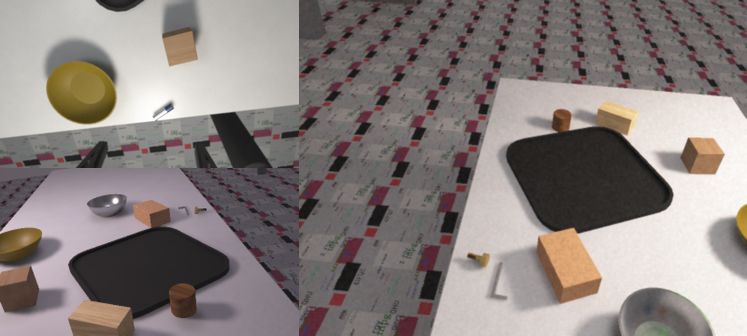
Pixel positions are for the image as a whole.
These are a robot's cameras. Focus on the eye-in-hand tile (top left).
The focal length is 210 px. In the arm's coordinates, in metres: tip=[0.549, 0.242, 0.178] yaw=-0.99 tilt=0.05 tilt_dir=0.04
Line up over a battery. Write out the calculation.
Battery: pixel (163, 112)
Going straight down, the gripper lands at: (157, 64)
Offset right in the picture ≈ 0.014 m
Offset up in the picture ≈ -0.101 m
Picture right, in the arm's axes = (cos(yaw), sin(yaw)) = (cos(-0.99), sin(-0.99)) = (0.549, -0.836)
Picture up, in the arm's axes = (-sin(yaw), cos(yaw)) = (0.836, 0.549)
Move = offset right × picture right + offset up × picture up = 0.014 × (0.549, -0.836) + (-0.101) × (0.836, 0.549) = (-0.077, -0.067) m
New position = tip + move = (0.549, 0.242) + (-0.077, -0.067) = (0.472, 0.175) m
Length of the move = √((-0.077)² + (-0.067)²) = 0.102 m
Lined up to begin with (within 0.02 m)? 0.102 ≥ 0.02, so no
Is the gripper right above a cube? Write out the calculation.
Cube: pixel (179, 46)
Going straight down, the gripper lands at: (157, 64)
Offset right in the picture ≈ 0.039 m
Offset up in the picture ≈ 0.046 m
Picture right, in the arm's axes = (cos(yaw), sin(yaw)) = (cos(-0.99), sin(-0.99)) = (0.549, -0.836)
Picture up, in the arm's axes = (-sin(yaw), cos(yaw)) = (0.836, 0.549)
Move = offset right × picture right + offset up × picture up = 0.039 × (0.549, -0.836) + 0.046 × (0.836, 0.549) = (0.060, -0.007) m
New position = tip + move = (0.549, 0.242) + (0.060, -0.007) = (0.609, 0.235) m
Length of the move = √(0.060² + (-0.007)²) = 0.060 m
Lined up (within 0.02 m)? 0.060 ≥ 0.02, so no
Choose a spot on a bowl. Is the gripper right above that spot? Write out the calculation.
Bowl: pixel (81, 92)
Going straight down, the gripper lands at: (157, 64)
Offset right in the picture ≈ -0.158 m
Offset up in the picture ≈ -0.062 m
Picture right, in the arm's axes = (cos(yaw), sin(yaw)) = (cos(-0.99), sin(-0.99)) = (0.549, -0.836)
Picture up, in the arm's axes = (-sin(yaw), cos(yaw)) = (0.836, 0.549)
Move = offset right × picture right + offset up × picture up = -0.158 × (0.549, -0.836) + (-0.062) × (0.836, 0.549) = (-0.139, 0.098) m
New position = tip + move = (0.549, 0.242) + (-0.139, 0.098) = (0.410, 0.340) m
Length of the move = √((-0.139)² + 0.098²) = 0.170 m
Lined up (within 0.02 m)? 0.170 ≥ 0.02, so no
